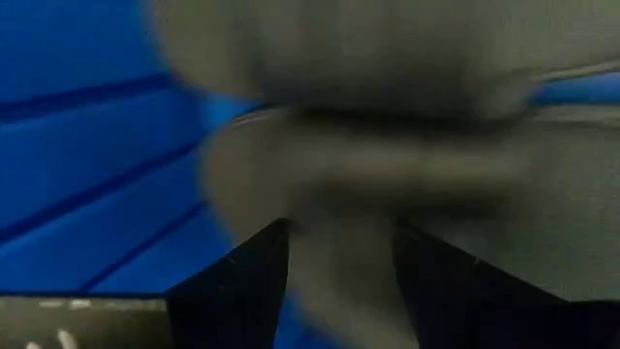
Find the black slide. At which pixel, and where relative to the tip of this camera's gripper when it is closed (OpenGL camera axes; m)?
[341,281], offset (0.001, -0.022, -0.015)

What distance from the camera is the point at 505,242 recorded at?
0.310ft

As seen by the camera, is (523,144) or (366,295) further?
(366,295)

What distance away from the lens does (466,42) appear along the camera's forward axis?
0.262 ft

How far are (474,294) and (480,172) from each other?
4.2 cm

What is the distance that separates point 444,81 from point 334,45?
0.033 m

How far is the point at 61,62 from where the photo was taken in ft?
0.275

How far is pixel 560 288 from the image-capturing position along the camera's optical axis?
0.302 ft

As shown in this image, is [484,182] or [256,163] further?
[256,163]

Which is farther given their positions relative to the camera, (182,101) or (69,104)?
(182,101)

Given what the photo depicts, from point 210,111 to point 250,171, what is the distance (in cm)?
3.1

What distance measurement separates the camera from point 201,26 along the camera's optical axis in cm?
10.3

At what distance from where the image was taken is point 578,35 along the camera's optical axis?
7.1 centimetres

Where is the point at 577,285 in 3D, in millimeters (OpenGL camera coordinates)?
(77, -31, -90)

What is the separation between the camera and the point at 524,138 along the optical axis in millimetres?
85

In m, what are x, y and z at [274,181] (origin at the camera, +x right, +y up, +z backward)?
(-0.015, -0.002, -0.119)

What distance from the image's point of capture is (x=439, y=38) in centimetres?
8.1

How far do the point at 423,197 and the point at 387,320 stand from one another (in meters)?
0.054
